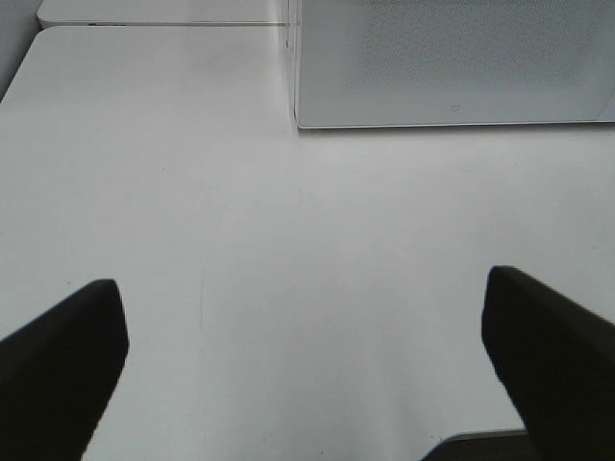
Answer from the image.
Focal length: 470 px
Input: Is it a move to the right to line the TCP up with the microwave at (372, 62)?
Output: yes
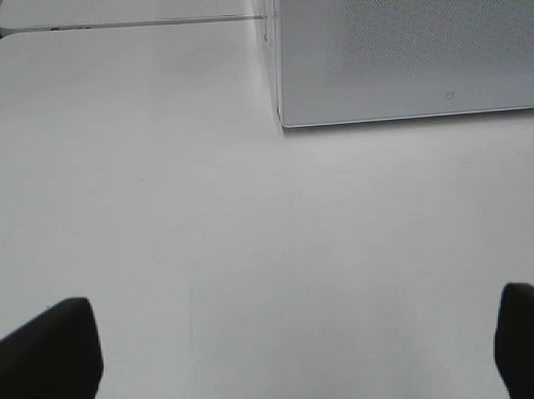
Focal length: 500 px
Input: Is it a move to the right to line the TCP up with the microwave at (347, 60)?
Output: yes
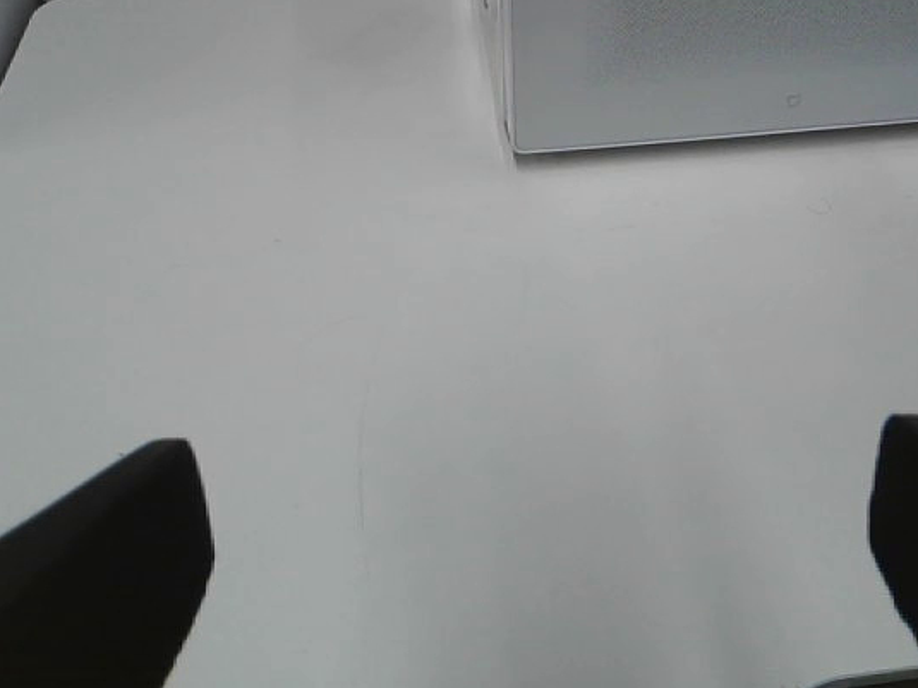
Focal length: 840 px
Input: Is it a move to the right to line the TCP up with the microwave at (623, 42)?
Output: yes
